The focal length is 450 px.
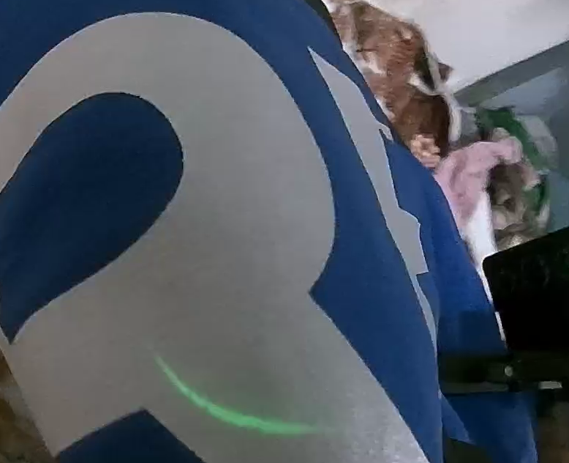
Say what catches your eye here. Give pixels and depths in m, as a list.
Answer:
- blue garment (212,330): 0.059 m

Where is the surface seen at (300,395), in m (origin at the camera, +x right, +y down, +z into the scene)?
(0.002, 0.022, 0.058)

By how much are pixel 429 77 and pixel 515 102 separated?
46.5cm

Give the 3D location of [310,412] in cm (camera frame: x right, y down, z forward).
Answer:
(0.3, 2.4, 5.8)

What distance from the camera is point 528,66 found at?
3.733 ft

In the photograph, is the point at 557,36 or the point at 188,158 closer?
the point at 188,158

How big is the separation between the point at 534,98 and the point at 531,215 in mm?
418

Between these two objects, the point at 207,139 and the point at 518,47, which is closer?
the point at 207,139

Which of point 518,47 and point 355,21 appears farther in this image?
point 518,47

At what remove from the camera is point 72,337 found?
0.060m

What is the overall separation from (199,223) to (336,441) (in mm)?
36

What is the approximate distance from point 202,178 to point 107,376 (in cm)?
3.1

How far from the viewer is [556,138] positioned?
149.4cm

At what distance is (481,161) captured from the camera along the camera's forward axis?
1029 mm

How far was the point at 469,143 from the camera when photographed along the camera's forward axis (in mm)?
1102

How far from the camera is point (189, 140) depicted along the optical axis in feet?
0.218

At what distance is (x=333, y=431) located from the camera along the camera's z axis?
58 mm

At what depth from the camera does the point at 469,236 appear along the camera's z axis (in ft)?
3.223
